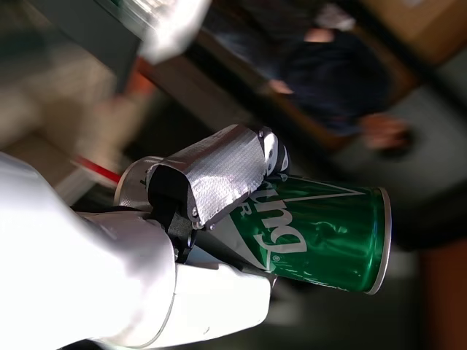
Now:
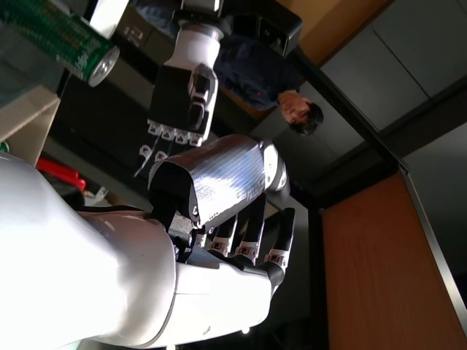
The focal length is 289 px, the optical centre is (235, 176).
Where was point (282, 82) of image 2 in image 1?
[367, 103]
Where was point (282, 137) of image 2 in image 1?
[366, 166]
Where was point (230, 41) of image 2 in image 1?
[307, 63]
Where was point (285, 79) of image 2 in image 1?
[371, 98]
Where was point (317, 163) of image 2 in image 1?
[411, 197]
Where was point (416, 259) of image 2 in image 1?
out of view
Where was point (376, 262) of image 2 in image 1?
out of view
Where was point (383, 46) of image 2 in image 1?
out of view
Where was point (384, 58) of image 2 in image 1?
out of view
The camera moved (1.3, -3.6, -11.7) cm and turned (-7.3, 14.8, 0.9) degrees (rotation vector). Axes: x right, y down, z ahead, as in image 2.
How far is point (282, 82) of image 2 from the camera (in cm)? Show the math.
Match in image 1: (367, 103)
Lens distortion: small
Without the rotation = (367, 103) rotated by (7.3, -14.8, -0.9) degrees = (287, 68)
Parallax in y = 68 - 82 = -14 px
Pixels from centre = 68 - 176 = -108 px
Depth = (focal length · move down - pixels from centre · move ahead) / parallax = (289 · (-3.6) - (-108) · (-11.7)) / (-14) = (-1040.4 - 1263.6) / (-14) = -2304 / (-14) = 164.6 cm
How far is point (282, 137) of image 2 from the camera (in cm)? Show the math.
Match in image 1: (366, 166)
Lens distortion: small
Without the rotation = (366, 166) rotated by (7.3, -14.8, -0.9) degrees = (284, 129)
Parallax in y = 129 - 137 = -8 px, too small to triangulate
Depth ≈ 250.8 cm
